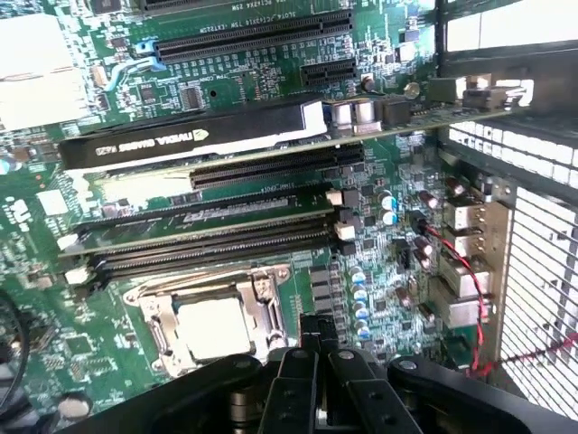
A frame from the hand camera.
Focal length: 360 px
Query: Which lies at a shorter distance from the camera: the black graphics card at pixel (190, 136) or the socket at pixel (212, 321)?
A. the socket B. the black graphics card
Result: B.
Query: How far away from the viewer does the surface at (509, 51) sit?
A. 123 millimetres B. 411 millimetres C. 225 millimetres
Result: A.
Query: How far into the scene is the surface at (531, 108), counting from the camera?
A. 56 millimetres B. 116 millimetres
Result: B.
Query: Say the depth of the surface at (470, 288).
A. 752 millimetres B. 193 millimetres C. 381 millimetres D. 98 millimetres
Result: B.
Query: Compare the depth of the surface at (13, 357) and the surface at (531, 368); which is closer to the camera?
A. the surface at (13, 357) B. the surface at (531, 368)
Result: B.
Query: How far is the surface at (84, 132) from me, looking through this camera?
A. 109 millimetres B. 177 millimetres C. 41 millimetres D. 67 millimetres
Result: B.
Query: Work out how far the surface at (53, 259) is from the camera's viewpoint.
A. 203 millimetres B. 58 millimetres C. 109 millimetres
Result: A.
Query: Please determine how far apart the surface at (470, 288) and the surface at (509, 51) are.
A. 121 millimetres B. 72 millimetres
Result: A.
